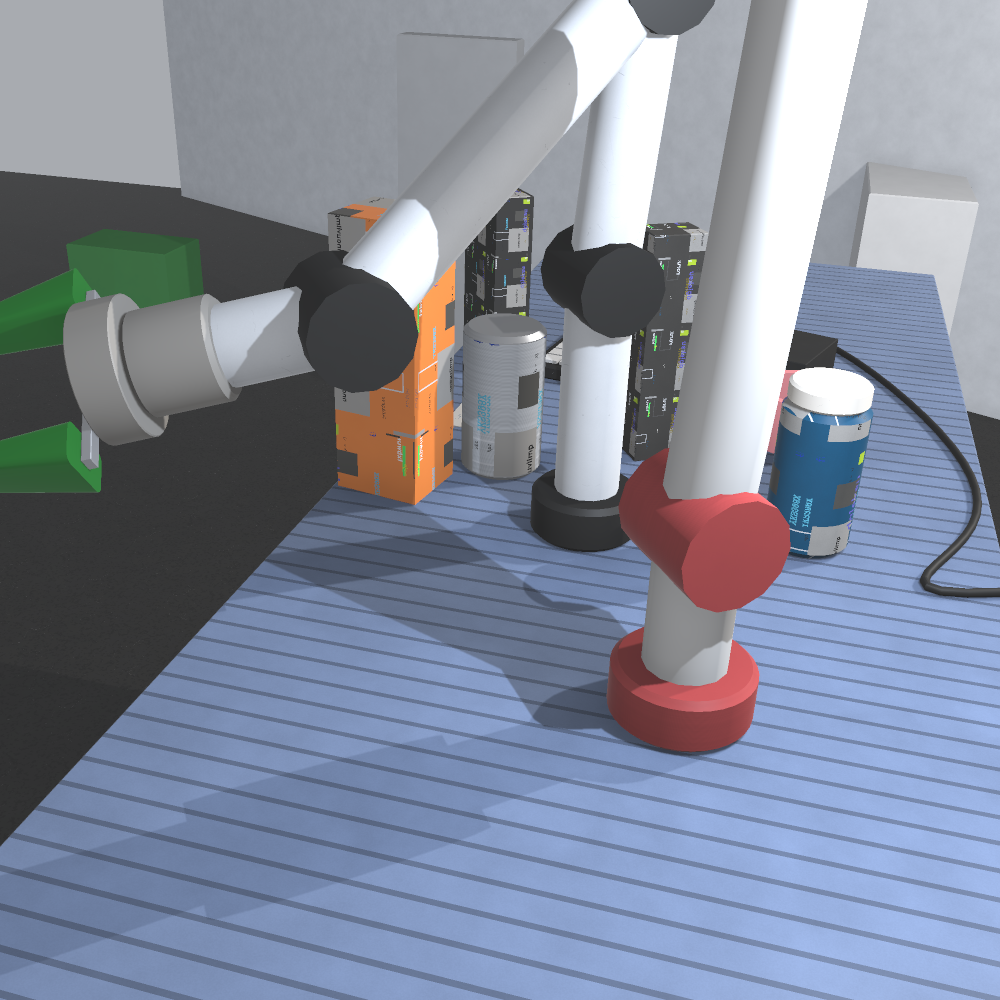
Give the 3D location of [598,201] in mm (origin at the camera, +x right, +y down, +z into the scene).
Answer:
(63, -191, 725)

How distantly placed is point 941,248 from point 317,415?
1811 millimetres

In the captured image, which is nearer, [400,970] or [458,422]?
[400,970]

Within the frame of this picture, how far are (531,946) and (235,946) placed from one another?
0.13 metres

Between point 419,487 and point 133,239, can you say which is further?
point 133,239

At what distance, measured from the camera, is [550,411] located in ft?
3.46

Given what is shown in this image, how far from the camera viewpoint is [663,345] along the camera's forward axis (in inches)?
36.18

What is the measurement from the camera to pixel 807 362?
41.58 inches

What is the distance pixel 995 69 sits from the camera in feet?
10.37

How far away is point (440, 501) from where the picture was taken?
0.89 m

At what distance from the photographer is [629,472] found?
37.11 inches

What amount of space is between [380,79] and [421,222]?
435.7 centimetres

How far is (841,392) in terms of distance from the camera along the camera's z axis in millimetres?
769

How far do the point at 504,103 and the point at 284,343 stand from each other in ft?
0.61

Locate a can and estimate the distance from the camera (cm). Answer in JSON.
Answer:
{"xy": [502, 395], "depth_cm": 88.4}

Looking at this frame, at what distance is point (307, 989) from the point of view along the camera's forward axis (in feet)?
1.58

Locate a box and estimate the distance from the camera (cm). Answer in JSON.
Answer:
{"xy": [663, 340], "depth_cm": 91.7}

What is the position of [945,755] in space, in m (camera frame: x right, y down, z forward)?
(0.248, 0.143, 0.632)

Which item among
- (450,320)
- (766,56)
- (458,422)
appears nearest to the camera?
(766,56)
